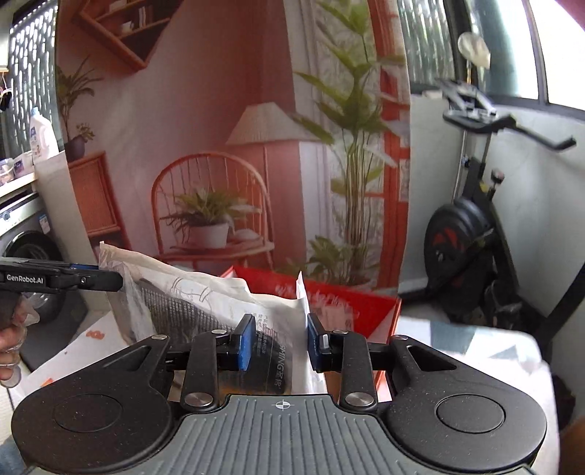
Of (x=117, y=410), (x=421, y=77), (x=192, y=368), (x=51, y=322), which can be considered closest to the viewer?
(x=117, y=410)

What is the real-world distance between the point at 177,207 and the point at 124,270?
71.9cm

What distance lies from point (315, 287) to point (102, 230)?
2.903ft

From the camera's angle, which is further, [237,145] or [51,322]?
[51,322]

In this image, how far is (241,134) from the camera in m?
0.78

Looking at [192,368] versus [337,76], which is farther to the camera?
[337,76]

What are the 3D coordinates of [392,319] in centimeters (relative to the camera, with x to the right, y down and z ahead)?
(15.3, 8.8, 34.3)

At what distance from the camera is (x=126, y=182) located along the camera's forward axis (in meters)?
0.82

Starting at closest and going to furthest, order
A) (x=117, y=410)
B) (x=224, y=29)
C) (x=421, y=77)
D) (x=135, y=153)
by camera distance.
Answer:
(x=117, y=410), (x=224, y=29), (x=135, y=153), (x=421, y=77)

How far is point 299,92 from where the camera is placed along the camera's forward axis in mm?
726

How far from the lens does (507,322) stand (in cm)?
50.7

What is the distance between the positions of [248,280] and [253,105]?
1.821 feet

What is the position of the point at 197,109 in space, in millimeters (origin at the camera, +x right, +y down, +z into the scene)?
(-254, -452, 736)

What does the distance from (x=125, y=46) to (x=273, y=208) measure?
0.79 metres

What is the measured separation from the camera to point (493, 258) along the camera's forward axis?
2.496 ft

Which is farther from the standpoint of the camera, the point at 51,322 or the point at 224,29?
the point at 51,322

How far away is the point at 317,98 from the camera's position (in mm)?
735

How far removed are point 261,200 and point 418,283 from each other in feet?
3.30

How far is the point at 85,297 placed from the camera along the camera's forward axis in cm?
141.2

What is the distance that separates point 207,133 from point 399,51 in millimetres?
697

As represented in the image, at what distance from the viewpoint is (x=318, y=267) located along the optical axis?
1010 millimetres

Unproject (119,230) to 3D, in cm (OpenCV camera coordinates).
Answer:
(-60.1, -9.4, 90.1)

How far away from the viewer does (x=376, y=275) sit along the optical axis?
1.03m
